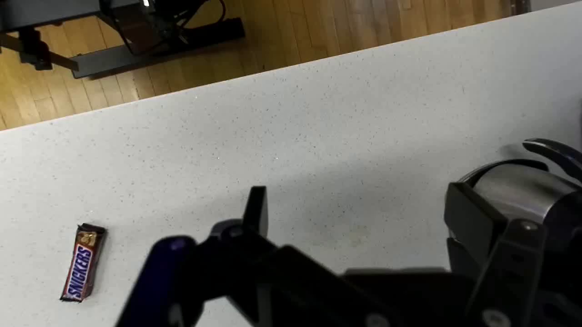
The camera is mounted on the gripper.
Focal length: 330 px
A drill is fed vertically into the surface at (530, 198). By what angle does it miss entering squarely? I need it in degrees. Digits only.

82

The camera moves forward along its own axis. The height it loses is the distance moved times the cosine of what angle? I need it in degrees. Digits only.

14

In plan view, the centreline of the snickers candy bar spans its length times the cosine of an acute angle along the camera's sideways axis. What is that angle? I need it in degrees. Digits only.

74

